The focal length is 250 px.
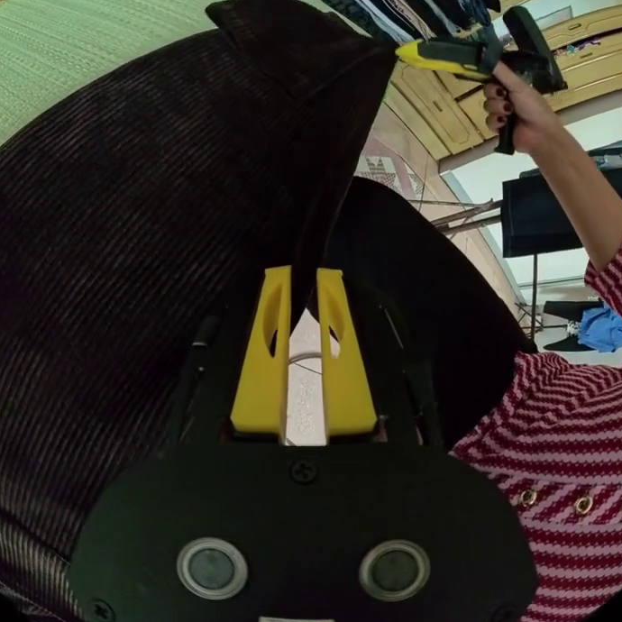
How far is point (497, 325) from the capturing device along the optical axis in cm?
22.2

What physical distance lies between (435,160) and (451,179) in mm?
161

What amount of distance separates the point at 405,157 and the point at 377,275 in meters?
1.249

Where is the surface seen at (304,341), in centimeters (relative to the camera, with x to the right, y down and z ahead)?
(-2.1, 9.6, 80.2)

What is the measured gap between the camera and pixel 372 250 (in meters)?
0.245

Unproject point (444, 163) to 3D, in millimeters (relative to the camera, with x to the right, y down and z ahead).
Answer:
(851, -893, 1287)

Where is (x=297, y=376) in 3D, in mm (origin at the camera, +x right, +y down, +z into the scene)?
(-40, 207, 796)

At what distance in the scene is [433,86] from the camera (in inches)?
33.98

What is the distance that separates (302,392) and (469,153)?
5.057 feet

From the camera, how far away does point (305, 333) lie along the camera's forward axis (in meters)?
0.803

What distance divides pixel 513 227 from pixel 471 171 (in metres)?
0.818

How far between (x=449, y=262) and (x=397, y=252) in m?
0.056

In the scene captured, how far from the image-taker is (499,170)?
1.087 meters

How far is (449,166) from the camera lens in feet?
4.123

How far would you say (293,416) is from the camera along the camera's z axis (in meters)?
0.783

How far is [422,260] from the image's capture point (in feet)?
0.783

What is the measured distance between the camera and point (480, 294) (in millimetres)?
228

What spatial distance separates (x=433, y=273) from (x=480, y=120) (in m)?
1.402
